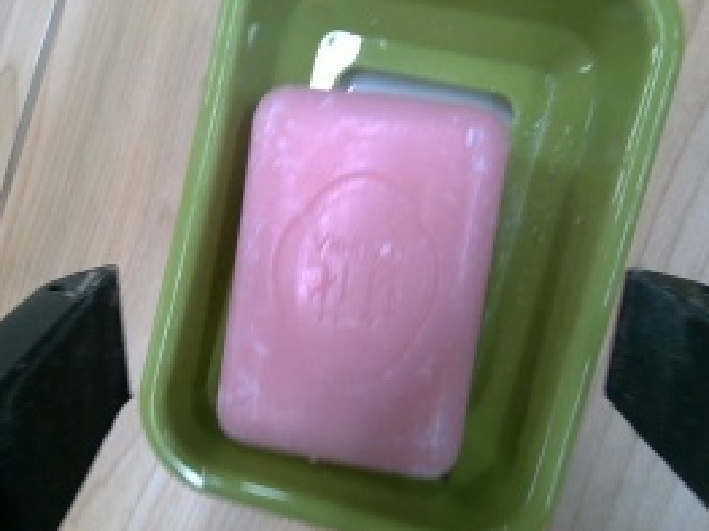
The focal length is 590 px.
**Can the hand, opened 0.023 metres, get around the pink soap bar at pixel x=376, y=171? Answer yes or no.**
no

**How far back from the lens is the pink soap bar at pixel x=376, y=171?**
11.2 centimetres

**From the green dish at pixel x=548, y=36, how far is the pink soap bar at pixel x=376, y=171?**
5.1 centimetres

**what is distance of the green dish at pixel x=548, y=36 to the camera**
12.4 centimetres

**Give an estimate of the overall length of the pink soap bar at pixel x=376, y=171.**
7.3 centimetres

